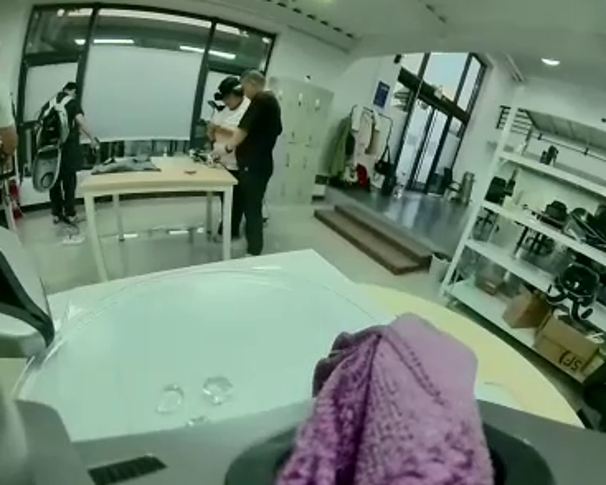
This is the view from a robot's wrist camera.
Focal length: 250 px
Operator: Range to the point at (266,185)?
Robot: Approximately 86.4 inches
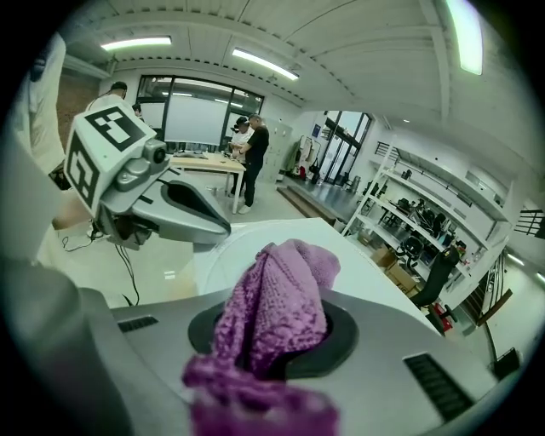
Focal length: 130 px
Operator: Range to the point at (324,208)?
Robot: Approximately 119.5 inches
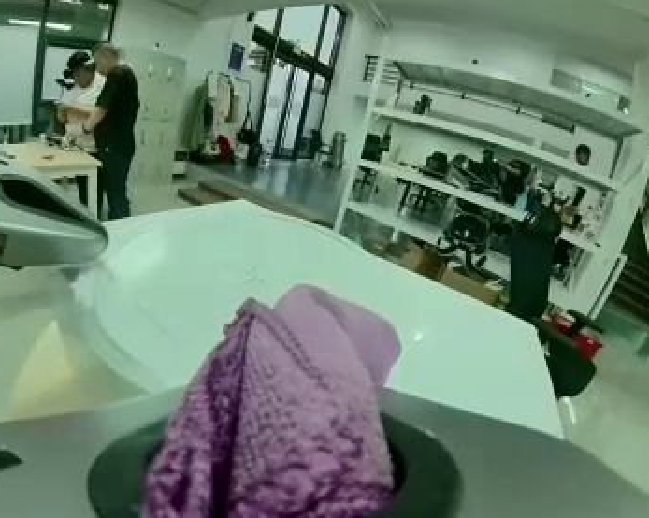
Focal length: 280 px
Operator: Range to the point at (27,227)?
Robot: Approximately 4.5 inches
